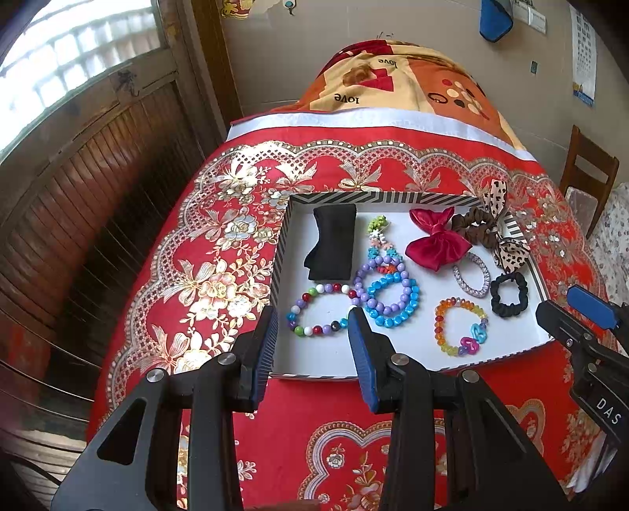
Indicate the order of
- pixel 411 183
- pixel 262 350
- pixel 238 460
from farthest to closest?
pixel 411 183, pixel 238 460, pixel 262 350

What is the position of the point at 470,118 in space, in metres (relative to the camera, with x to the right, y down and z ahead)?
(0.345, -0.302, 0.375)

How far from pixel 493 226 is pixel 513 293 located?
0.10 meters

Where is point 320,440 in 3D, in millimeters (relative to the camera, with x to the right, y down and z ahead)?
(9, 166, 175)

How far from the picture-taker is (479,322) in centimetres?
21.9

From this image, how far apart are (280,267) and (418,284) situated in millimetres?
158

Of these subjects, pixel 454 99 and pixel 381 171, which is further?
pixel 454 99

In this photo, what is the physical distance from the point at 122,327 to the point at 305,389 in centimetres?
26.6

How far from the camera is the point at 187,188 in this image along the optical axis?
412mm

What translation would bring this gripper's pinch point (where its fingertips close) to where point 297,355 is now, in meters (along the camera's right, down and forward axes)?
(-0.013, 0.061, 0.093)

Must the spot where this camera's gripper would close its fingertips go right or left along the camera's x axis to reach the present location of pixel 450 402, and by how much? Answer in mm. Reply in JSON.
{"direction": "right", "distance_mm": 48}

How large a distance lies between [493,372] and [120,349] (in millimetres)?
456

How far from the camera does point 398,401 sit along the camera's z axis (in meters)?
0.06

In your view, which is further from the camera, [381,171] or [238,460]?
[381,171]

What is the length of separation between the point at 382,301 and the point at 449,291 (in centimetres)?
8.4

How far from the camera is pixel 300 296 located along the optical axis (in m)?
0.26

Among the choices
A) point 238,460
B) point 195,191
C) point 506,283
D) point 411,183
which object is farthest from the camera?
point 195,191

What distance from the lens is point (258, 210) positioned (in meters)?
0.36

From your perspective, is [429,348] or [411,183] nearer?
[429,348]

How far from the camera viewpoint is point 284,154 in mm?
404

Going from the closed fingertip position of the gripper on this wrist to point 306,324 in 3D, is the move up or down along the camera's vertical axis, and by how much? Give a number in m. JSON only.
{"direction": "down", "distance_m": 0.034}

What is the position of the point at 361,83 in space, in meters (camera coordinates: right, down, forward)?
(0.108, -0.374, 0.417)

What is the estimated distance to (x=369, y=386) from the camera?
0.235ft

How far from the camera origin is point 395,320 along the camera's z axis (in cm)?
22.9

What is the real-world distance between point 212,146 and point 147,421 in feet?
2.56

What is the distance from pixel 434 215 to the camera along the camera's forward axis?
11.76 inches

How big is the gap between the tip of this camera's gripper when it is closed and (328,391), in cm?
11.7
